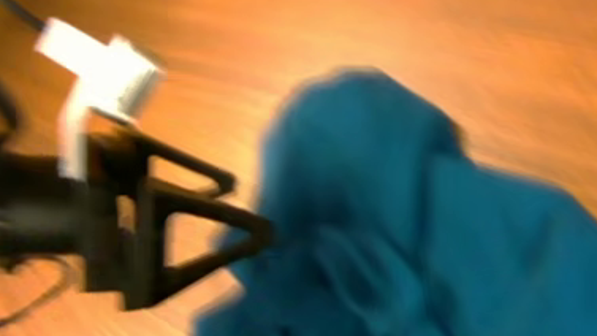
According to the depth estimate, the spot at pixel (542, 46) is 0.36 m from the camera.
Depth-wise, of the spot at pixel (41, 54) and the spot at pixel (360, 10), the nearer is the spot at pixel (360, 10).
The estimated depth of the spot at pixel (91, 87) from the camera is 0.28 m.
